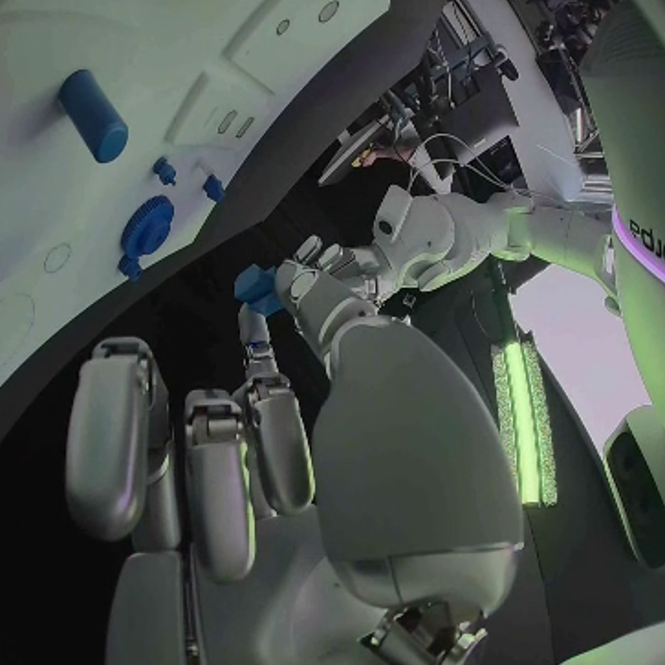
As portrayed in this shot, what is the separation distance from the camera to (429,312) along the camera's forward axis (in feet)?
9.25

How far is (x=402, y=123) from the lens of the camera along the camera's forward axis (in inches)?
48.46

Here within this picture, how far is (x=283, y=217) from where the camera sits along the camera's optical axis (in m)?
1.74

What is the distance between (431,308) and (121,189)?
3.02 m

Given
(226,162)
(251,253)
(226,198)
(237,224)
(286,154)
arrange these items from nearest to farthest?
(226,162) < (226,198) < (286,154) < (237,224) < (251,253)

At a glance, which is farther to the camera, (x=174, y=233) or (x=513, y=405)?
(x=513, y=405)

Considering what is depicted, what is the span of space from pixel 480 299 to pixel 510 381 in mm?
2047

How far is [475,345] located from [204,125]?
2.35 meters

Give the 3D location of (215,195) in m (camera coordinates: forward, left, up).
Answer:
(0.261, 0.137, 0.135)

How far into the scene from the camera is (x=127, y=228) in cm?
17.0

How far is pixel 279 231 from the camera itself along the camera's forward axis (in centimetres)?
161.4

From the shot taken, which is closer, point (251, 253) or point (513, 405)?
point (513, 405)

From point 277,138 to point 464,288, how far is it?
2.72 metres

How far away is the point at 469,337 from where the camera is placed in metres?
2.14

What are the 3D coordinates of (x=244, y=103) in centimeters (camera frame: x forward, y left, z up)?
(18.3, 7.6, 17.0)

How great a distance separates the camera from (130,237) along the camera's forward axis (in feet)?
0.57

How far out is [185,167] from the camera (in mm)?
196

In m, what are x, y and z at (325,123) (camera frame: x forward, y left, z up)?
(0.445, 0.010, 0.344)

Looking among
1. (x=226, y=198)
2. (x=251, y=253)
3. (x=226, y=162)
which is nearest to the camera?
(x=226, y=162)

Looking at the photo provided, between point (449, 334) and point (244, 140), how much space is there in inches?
98.76

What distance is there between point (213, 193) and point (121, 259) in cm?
12.2

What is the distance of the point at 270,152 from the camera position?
1.177 ft
